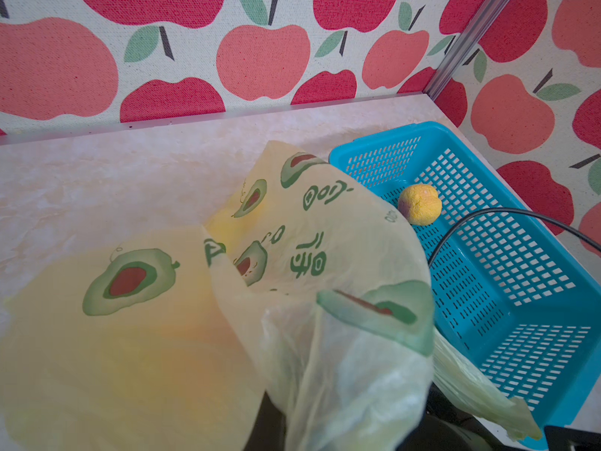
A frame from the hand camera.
<question>In this picture, how far from the camera is the point at (199, 85)?</question>
<answer>About 44.1 centimeters</answer>
<question>Judging from the image, how far is the point at (199, 85) from the point at (32, 126)?</question>
<answer>About 26.0 centimeters</answer>
<question>Estimate the camera's range to the point at (379, 43).</question>
<answer>About 55.7 centimeters</answer>
<question>camera to the point at (32, 126) longer than camera to the point at (305, 93)?</question>
<answer>No</answer>
<question>In terms of distance from the camera, by what margin does the point at (565, 201) exceed the point at (53, 180)?</question>
<answer>About 25.7 centimeters</answer>
<question>From the viewpoint of this shot, is the point at (452, 82) under 44 centimeters away?</question>
<answer>No</answer>
